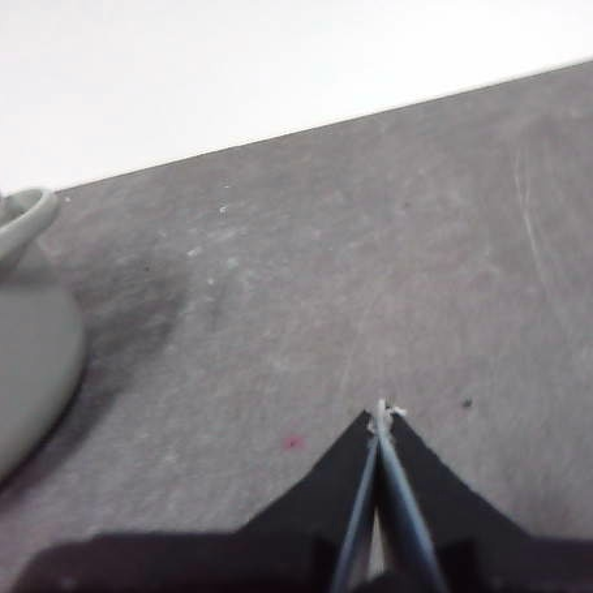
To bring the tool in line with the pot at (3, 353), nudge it left.
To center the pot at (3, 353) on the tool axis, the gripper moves 19 centimeters to the left and 5 centimeters down.
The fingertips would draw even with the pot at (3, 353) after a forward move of 16 centimeters.
